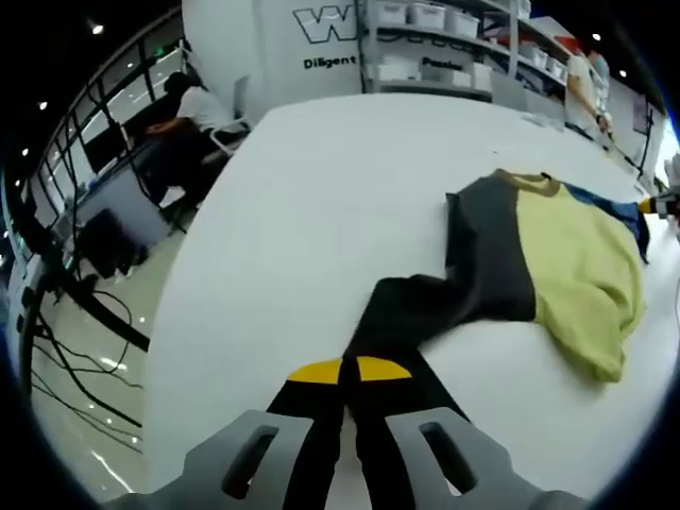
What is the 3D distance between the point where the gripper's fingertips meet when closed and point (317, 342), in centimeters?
2.1

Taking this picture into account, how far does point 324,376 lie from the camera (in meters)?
0.087

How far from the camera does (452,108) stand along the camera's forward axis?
20.95 inches

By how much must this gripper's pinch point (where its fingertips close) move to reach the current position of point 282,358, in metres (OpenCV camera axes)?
(-0.038, 0.017, 0.007)

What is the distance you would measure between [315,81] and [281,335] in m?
2.482

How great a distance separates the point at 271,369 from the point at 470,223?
194 mm

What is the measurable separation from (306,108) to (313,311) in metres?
0.671

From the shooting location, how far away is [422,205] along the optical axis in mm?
217

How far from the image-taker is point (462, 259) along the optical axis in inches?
6.05

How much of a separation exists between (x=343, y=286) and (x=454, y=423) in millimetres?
124

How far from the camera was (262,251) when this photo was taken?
196mm

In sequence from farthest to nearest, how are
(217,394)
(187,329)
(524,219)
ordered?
(524,219), (187,329), (217,394)

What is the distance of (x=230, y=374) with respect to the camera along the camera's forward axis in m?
0.124

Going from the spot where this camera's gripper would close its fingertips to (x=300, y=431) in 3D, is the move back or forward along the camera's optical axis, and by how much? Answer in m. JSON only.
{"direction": "back", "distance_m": 0.073}

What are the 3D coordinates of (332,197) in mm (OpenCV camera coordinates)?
(-14, -62, 240)

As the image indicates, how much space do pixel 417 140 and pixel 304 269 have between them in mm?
303

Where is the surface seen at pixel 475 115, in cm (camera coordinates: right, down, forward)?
(39.3, -41.8, 49.8)

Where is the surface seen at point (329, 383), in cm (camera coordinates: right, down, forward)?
(-0.6, 5.3, 8.2)

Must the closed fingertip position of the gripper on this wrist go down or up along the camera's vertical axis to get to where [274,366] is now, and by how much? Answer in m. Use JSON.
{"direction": "down", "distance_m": 0.022}

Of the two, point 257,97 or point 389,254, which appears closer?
point 389,254

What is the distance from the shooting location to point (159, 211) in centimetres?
125.4

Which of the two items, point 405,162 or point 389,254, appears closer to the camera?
point 389,254

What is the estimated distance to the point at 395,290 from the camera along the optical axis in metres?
0.137

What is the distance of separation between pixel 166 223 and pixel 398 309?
1.890 m

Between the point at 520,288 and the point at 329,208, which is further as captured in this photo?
the point at 329,208

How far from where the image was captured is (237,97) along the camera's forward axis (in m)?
1.379

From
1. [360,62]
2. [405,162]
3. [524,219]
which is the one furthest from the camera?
[360,62]
